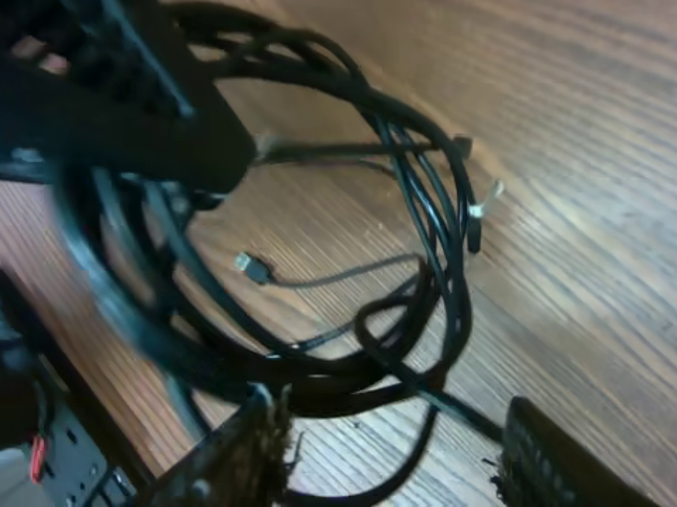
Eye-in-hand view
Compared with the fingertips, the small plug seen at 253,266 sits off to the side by 4.5 inches to the left.
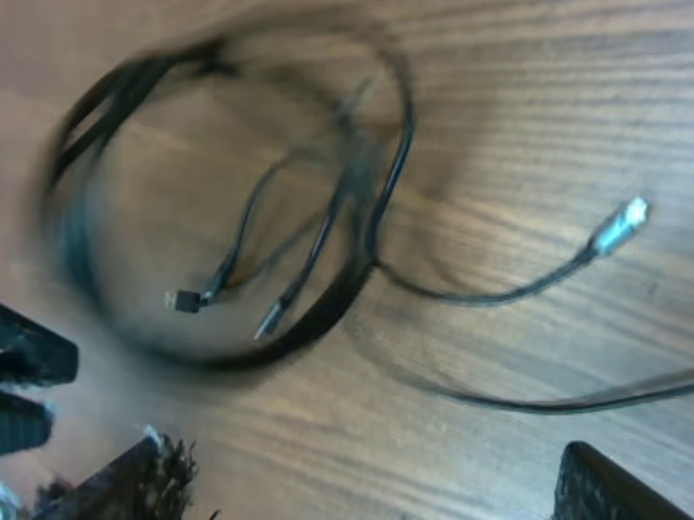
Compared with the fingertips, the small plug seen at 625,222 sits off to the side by 4.6 inches to the right.
